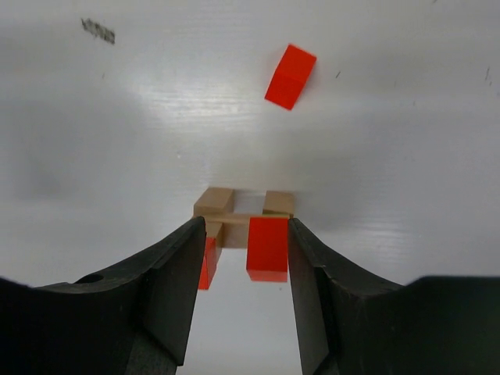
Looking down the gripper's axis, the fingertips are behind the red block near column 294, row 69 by 13.8 cm.
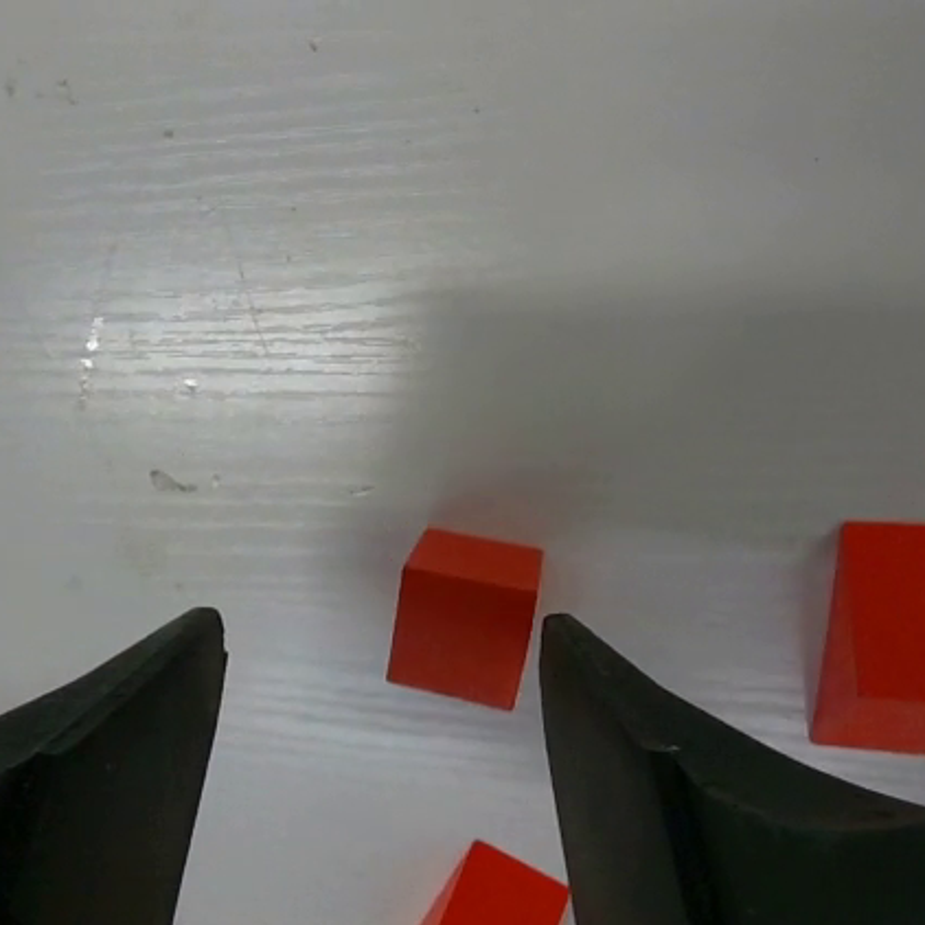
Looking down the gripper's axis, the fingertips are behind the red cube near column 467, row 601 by 0.8 cm.
